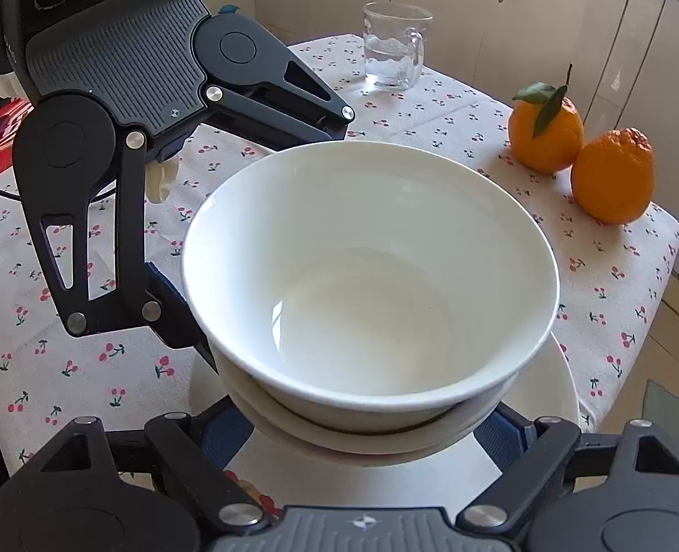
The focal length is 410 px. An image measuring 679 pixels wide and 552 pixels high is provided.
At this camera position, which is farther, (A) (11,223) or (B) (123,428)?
(A) (11,223)

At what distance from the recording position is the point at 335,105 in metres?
0.185

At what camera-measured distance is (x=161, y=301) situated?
0.443 ft

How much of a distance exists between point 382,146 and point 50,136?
12.0 centimetres

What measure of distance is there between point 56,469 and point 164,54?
0.148 metres

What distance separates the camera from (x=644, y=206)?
0.931 ft

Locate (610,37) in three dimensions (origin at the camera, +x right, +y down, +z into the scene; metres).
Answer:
(0.644, -0.599, 0.725)

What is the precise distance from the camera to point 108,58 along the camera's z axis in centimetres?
12.5

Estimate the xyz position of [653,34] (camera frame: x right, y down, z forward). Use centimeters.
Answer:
(71.1, -58.1, 62.9)

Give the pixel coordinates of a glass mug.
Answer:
(395, 48)

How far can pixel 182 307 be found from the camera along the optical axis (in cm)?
13.8

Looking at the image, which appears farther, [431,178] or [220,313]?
[431,178]

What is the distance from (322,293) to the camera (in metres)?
0.142

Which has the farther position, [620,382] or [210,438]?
[620,382]

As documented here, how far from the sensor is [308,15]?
1478 millimetres

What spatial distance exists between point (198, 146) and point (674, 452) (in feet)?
1.317

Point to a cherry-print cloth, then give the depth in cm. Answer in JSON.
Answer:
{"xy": [72, 351], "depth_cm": 22.3}

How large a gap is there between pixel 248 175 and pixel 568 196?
0.331 m

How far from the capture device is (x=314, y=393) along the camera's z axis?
3.06 inches
